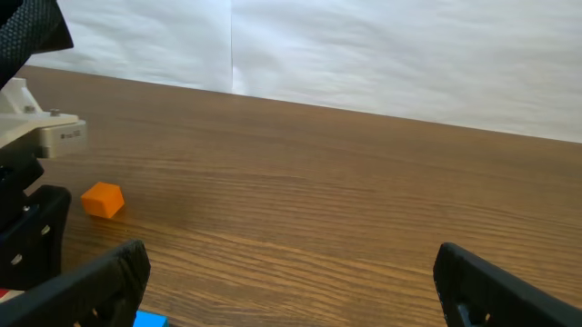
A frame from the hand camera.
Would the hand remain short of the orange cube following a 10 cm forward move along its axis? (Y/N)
Y

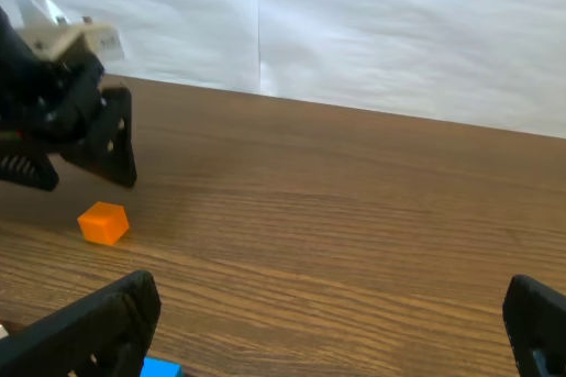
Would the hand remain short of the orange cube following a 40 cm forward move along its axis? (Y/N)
N

